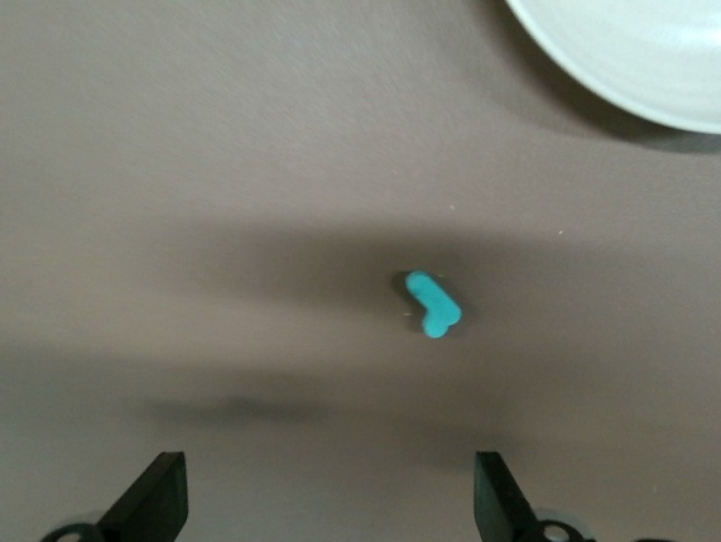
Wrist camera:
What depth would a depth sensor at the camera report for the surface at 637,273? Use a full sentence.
The surface at 637,273 has a depth from the camera of 19.5 cm.
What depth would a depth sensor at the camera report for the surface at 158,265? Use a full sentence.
The surface at 158,265 has a depth from the camera of 19.3 cm.
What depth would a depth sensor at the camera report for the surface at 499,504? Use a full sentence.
The surface at 499,504 has a depth from the camera of 12.0 cm.
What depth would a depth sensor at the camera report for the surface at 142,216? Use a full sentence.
The surface at 142,216 has a depth from the camera of 18.9 cm.
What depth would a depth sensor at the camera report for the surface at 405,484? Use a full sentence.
The surface at 405,484 has a depth from the camera of 21.5 cm.
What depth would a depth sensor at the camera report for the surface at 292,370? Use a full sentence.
The surface at 292,370 has a depth from the camera of 20.3 cm.
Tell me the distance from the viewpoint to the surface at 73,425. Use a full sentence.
The surface at 73,425 is at a depth of 20.8 cm.
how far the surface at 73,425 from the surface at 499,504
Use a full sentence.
Between the surface at 73,425 and the surface at 499,504, the distance is 18.1 cm.
